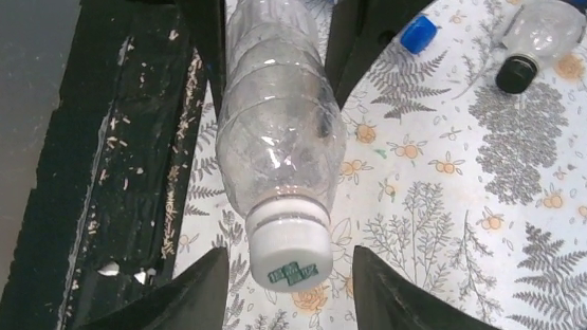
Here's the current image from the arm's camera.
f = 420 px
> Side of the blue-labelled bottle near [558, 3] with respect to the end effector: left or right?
Right, that's it.
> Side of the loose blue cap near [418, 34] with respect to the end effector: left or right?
Right, that's it.
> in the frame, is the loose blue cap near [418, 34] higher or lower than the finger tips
The loose blue cap near [418, 34] is higher in the frame.
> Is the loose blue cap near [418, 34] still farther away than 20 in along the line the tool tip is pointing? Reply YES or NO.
NO
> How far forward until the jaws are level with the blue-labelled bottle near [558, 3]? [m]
Around 0.277 m forward.
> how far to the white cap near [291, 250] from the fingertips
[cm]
About 1.3 cm straight-line.
